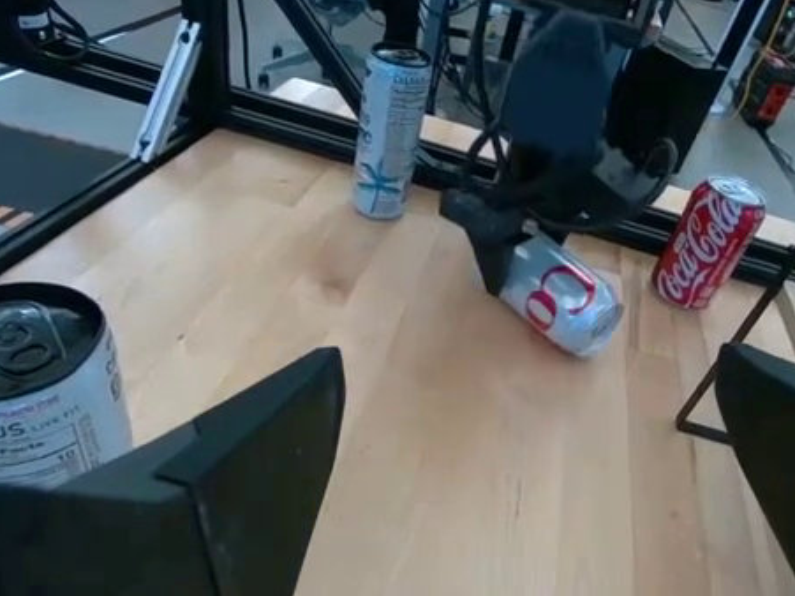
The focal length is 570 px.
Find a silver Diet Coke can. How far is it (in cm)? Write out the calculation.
Pixel: (563, 298)
Endpoints: (513, 259), (610, 335)
Apparent span = sqrt((610 - 513)**2 + (335 - 259)**2) = 123 px
Actual span ~ 9.7 cm
Distance from the camera = focal length * actual span / apparent span = 570 * 9.7 / 123 = 45.0 cm
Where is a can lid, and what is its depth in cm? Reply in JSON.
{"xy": [735, 187], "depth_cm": 49.9}
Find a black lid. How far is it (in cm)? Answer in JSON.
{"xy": [9, 337], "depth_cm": 18.5}
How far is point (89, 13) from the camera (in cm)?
301.8
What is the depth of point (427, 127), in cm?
74.8
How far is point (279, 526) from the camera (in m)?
0.079
